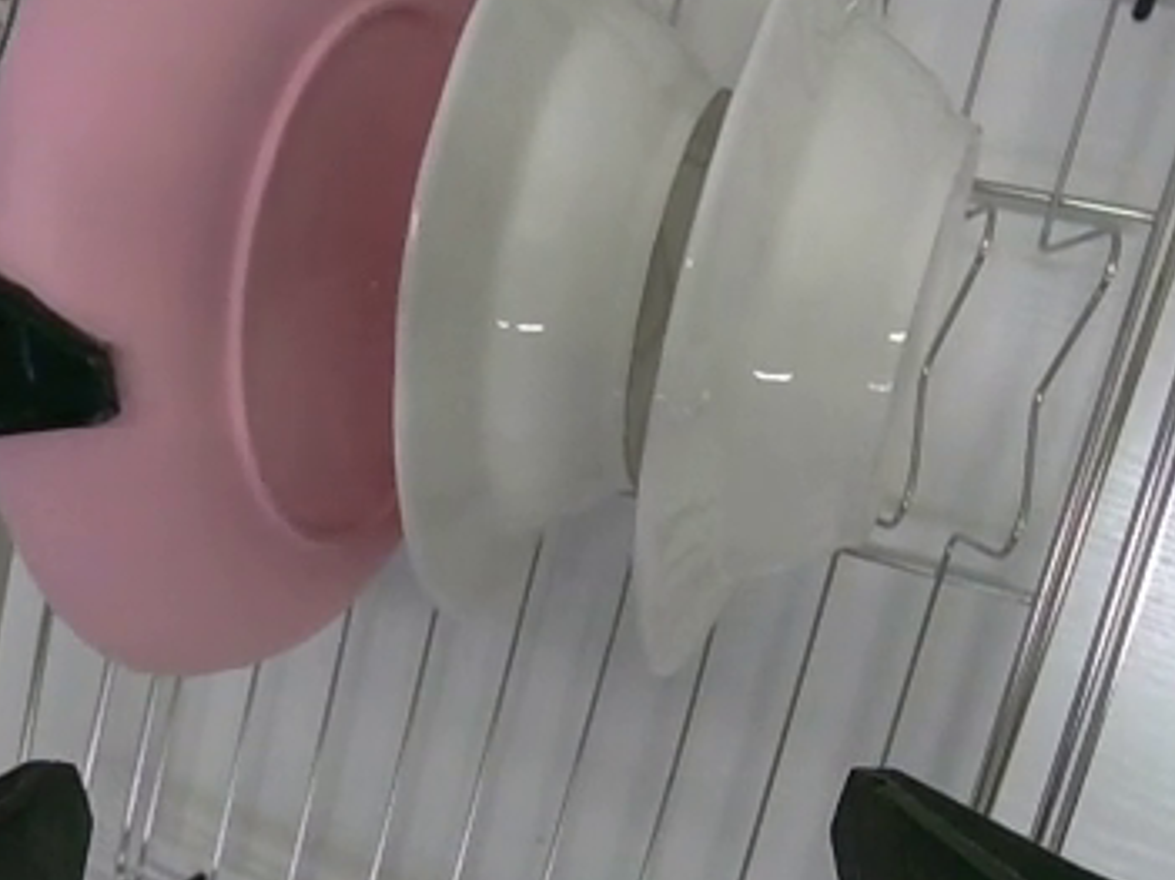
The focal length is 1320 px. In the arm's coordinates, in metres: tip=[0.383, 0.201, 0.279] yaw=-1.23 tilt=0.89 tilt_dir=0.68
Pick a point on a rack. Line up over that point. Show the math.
Rack: pixel (1123, 456)
Where the gripper would land: (804, 646)
Gap right in the picture ≈ 0.090 m
Gap up in the picture ≈ 0.057 m
Picture right, in the arm's axes = (cos(yaw), sin(yaw)) = (cos(-1.23), sin(-1.23)) = (0.334, -0.942)
Picture up, in the arm's axes = (-sin(yaw), cos(yaw)) = (0.942, 0.334)
Move = gap right × picture right + gap up × picture up = 0.090 × (0.334, -0.942) + 0.057 × (0.942, 0.334) = (0.084, -0.066) m
New position = tip + move = (0.383, 0.201) + (0.084, -0.066) = (0.467, 0.135) m
Distance to move = √(0.084² + (-0.066)²) = 0.107 m
Lined up already (within 0.02 m)? 0.107 ≥ 0.02, so no
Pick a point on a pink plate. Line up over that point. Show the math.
Pink plate: pixel (215, 289)
Where the gripper would land: (804, 646)
Gap right in the picture ≈ -0.073 m
Gap up in the picture ≈ 0.076 m
Picture right, in the arm's axes = (cos(yaw), sin(yaw)) = (cos(-1.23), sin(-1.23)) = (0.334, -0.942)
Picture up, in the arm's axes = (-sin(yaw), cos(yaw)) = (0.942, 0.334)
Move = gap right × picture right + gap up × picture up = -0.073 × (0.334, -0.942) + 0.076 × (0.942, 0.334) = (0.047, 0.094) m
New position = tip + move = (0.383, 0.201) + (0.047, 0.094) = (0.430, 0.295) m
Distance to move = √(0.047² + 0.094²) = 0.105 m
Lined up already (within 0.02 m)? 0.105 ≥ 0.02, so no
